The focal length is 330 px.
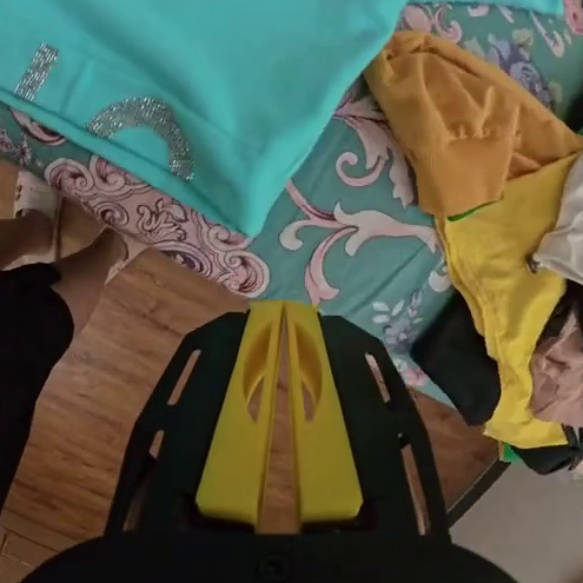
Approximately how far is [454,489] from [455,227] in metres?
2.450

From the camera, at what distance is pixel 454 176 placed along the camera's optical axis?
30.3 cm

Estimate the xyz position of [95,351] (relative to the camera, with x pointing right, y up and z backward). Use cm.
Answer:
(-73.1, -21.9, -109.1)

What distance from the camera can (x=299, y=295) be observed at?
13.63 inches

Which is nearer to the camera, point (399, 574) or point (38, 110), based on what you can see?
point (399, 574)

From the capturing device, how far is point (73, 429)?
1.171 metres

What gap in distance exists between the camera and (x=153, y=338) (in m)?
1.137

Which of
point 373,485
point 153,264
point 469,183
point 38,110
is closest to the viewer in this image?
point 373,485

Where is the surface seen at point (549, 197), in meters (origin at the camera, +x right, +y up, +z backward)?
(0.336, 0.125, -0.351)

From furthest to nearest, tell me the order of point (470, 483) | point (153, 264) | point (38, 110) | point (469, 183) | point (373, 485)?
point (470, 483)
point (153, 264)
point (469, 183)
point (38, 110)
point (373, 485)

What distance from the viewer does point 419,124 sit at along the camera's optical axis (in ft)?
0.900

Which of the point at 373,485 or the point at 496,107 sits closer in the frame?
the point at 373,485

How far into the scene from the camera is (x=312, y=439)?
7.1 cm

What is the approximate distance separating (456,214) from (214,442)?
0.347 meters

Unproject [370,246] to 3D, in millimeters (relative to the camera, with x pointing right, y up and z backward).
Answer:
(85, 48, -349)

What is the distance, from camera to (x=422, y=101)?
26.0 centimetres

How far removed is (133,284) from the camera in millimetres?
1054

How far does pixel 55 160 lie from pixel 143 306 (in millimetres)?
918

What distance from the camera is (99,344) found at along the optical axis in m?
1.087

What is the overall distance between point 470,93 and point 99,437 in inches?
63.81

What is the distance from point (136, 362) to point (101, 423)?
0.371 metres

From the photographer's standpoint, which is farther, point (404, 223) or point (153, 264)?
point (153, 264)

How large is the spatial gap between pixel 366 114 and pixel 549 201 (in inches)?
10.52
